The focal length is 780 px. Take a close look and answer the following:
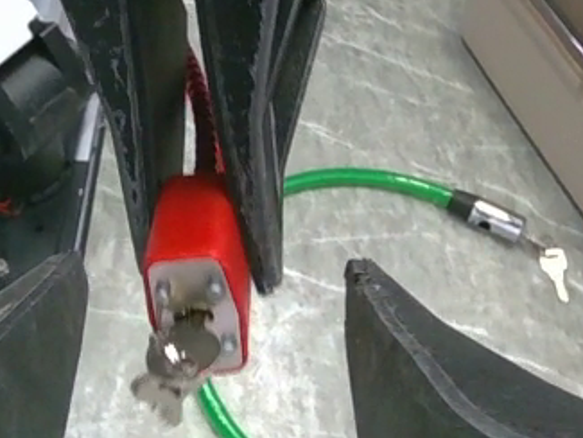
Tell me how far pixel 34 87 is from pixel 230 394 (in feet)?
0.78

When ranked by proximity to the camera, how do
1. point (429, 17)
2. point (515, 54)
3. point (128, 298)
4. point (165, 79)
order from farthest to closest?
point (429, 17) > point (515, 54) > point (128, 298) > point (165, 79)

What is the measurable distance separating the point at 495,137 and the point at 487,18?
101 mm

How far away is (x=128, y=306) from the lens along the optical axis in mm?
549

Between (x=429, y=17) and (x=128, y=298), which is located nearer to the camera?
(x=128, y=298)

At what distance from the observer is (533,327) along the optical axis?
22.99 inches

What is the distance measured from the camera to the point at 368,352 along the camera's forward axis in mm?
116

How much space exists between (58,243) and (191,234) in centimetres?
42.8

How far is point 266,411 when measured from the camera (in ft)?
1.72

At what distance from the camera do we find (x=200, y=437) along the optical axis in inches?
20.10

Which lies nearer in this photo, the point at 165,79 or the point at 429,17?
the point at 165,79

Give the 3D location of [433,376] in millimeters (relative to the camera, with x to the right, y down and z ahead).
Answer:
(16, 18, 90)

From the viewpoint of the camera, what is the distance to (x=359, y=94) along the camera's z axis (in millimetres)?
677

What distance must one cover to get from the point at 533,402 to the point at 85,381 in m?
0.47

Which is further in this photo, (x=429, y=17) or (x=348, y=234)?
(x=429, y=17)

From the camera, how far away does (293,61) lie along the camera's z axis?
0.19 meters

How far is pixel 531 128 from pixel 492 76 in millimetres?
63

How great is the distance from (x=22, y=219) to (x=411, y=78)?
35.5 centimetres

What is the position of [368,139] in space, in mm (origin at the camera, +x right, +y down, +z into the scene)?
(63, -67, 653)

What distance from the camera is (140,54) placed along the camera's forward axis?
0.15 meters

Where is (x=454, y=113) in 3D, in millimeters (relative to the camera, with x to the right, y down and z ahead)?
(140, -91, 679)

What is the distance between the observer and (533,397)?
0.280 feet

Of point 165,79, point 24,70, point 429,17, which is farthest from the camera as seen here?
point 429,17
